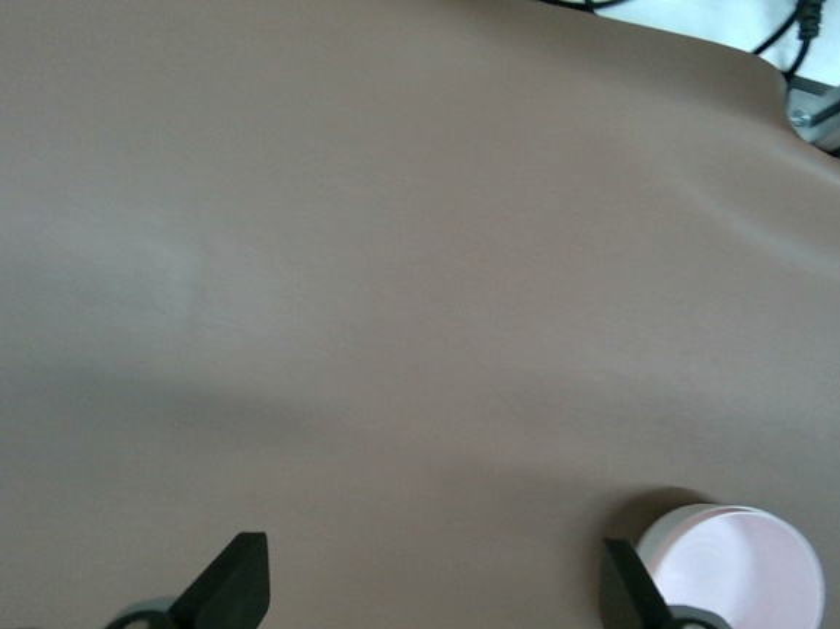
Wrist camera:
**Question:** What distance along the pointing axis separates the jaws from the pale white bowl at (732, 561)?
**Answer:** About 8.7 in, forward only.

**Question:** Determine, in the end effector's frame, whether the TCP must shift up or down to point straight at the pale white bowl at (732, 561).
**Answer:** It's down.

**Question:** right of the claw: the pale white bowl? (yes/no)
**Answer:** Yes.

